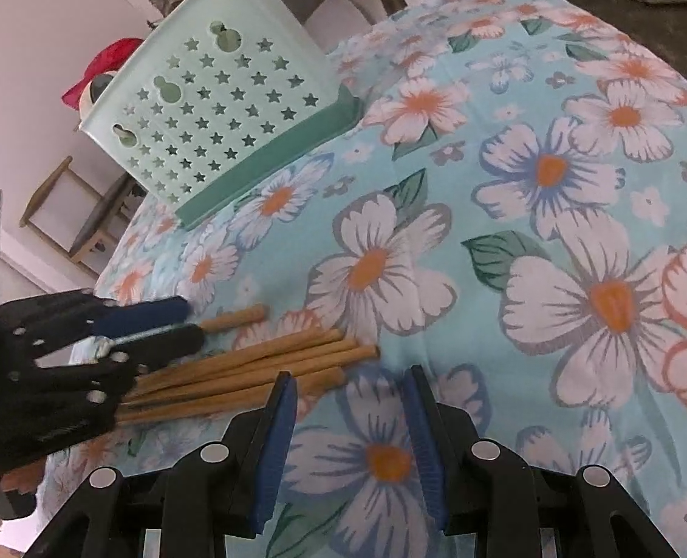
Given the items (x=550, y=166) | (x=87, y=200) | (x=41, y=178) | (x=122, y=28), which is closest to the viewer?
(x=550, y=166)

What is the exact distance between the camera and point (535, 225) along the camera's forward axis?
120 mm

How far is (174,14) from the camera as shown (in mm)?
173

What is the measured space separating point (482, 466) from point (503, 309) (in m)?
0.057

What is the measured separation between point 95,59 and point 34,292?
3.654 feet

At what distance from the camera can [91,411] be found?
123 millimetres

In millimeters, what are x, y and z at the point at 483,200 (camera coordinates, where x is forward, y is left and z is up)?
(139, -55, 32)

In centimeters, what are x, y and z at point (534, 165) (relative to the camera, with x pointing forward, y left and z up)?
(13.6, -7.9, 4.8)

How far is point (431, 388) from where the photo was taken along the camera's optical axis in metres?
0.108

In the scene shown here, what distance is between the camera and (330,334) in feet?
0.450

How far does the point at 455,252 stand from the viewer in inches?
5.13

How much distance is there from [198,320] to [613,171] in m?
0.216

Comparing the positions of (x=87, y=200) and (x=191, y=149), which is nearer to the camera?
(x=191, y=149)

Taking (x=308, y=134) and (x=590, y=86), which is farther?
(x=308, y=134)

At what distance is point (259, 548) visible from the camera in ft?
0.329

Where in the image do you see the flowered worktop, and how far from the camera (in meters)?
(585,208), 0.114 meters

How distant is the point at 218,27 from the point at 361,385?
216mm

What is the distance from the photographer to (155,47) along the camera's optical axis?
0.620ft
